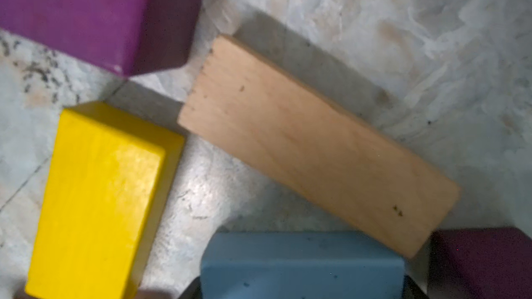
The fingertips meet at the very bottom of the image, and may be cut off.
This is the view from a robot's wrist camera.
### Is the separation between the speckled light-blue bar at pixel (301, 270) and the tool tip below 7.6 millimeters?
no

